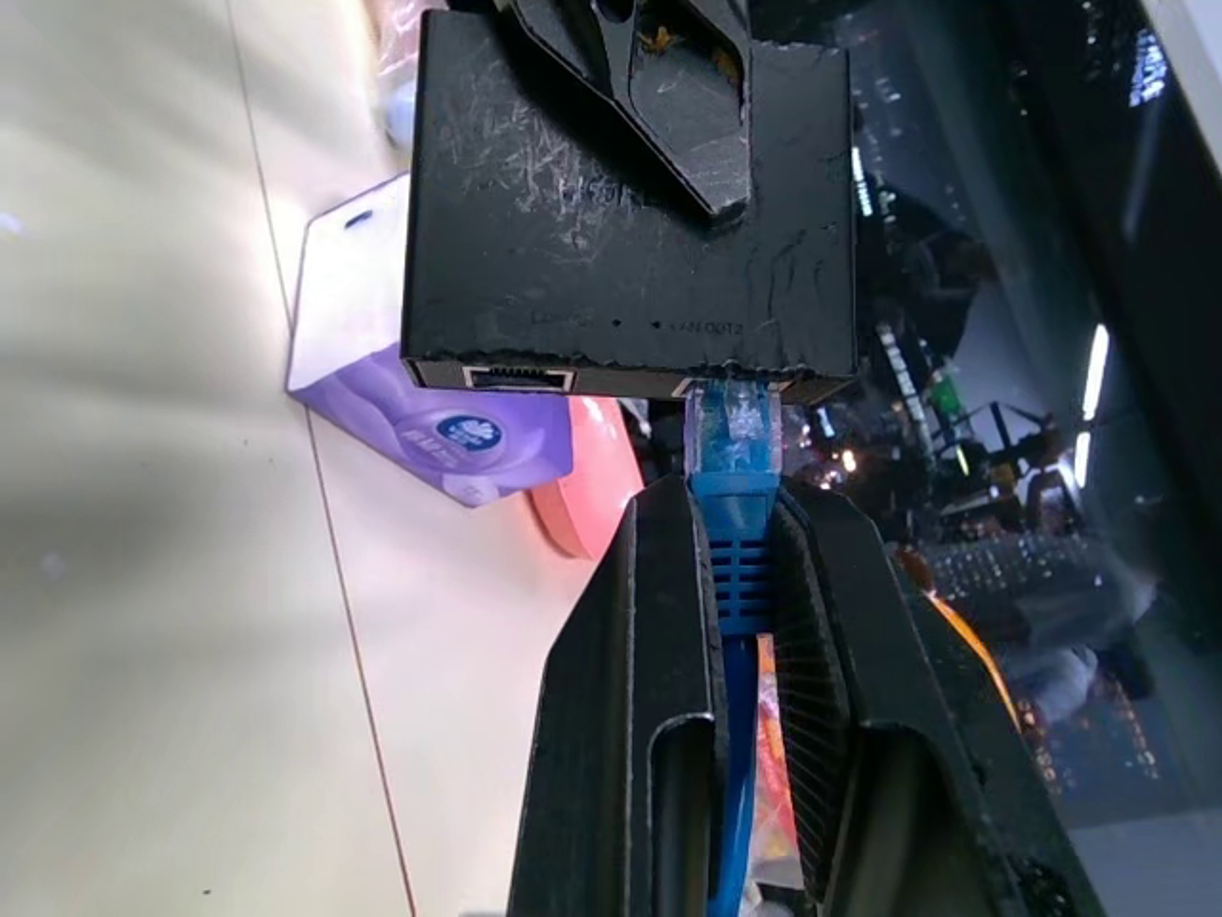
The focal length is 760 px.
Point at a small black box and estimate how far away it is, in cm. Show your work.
Position in the image: (566, 272)
Opposite edges: (413, 198), (852, 220)
Size in pixels = √((852 - 413)² + (220 - 198)²) = 440 px
Real size ≈ 6.0 cm
Depth = focal length · real size / size in pixels = 760 · 6.0 / 440 = 10.4 cm
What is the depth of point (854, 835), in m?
0.063
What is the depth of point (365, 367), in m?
0.287
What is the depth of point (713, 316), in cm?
9.9
